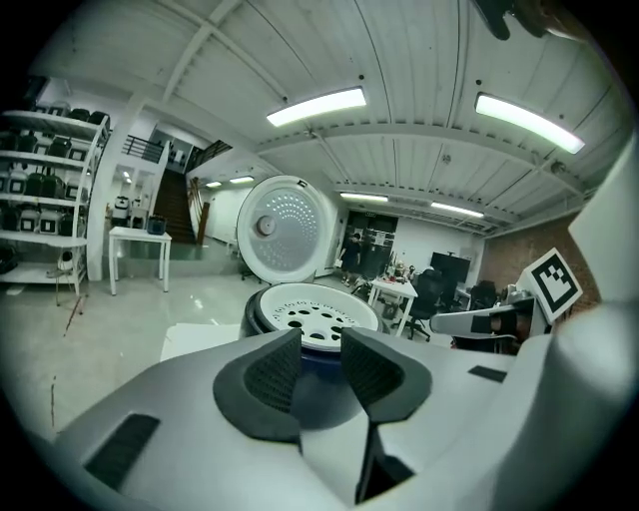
Camera-to-surface at x=416, y=305 range? -> around 6.7 feet
Depth of the surface at x=447, y=214 from the viewer? -> around 11.1 feet
Say which is more distant from the camera: the surface at x=264, y=155 or the surface at x=405, y=251. -> the surface at x=405, y=251
Which is farther from the spot the photo was taken from, the surface at x=268, y=148 or the surface at x=437, y=264? -> the surface at x=437, y=264
Estimate depth: the surface at x=300, y=125. -> around 6.4 feet
Please compute the straight-line distance between the surface at x=300, y=125 and the surface at x=405, y=251. -> around 14.0 feet
